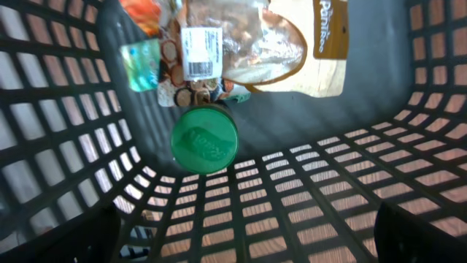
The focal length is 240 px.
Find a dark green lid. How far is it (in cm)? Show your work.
Pixel: (205, 134)
Endpoints: (171, 139), (238, 139)
Apparent size = 238 - 171 = 67 px
Actual size ~ 6.4 cm
Distance from the camera = focal length * actual size / apparent size = 240 * 6.4 / 67 = 22.9 cm
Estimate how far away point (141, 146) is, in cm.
30.1
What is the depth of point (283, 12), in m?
0.250
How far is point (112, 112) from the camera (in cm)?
26.2
